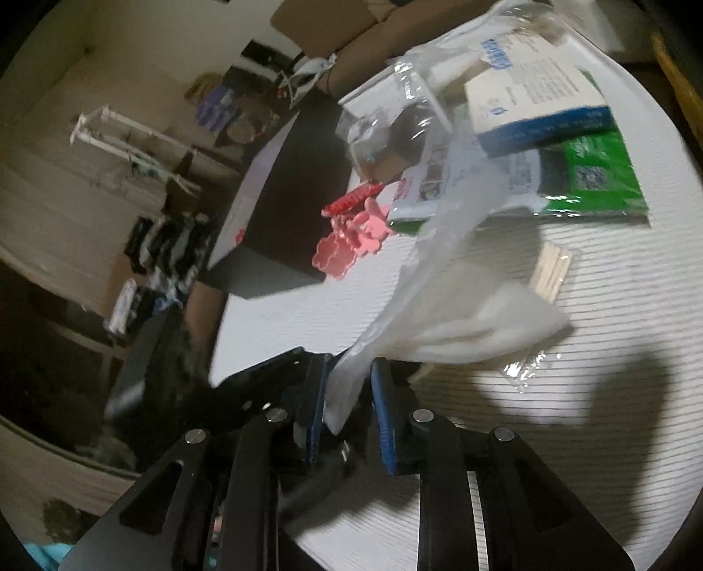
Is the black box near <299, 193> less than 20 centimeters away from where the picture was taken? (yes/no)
no
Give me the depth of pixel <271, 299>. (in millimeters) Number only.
456
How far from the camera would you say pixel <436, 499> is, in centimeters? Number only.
4.5
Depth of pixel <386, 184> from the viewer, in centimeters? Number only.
31.9
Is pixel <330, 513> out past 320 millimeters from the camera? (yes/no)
no
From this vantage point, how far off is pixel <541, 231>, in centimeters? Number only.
15.9
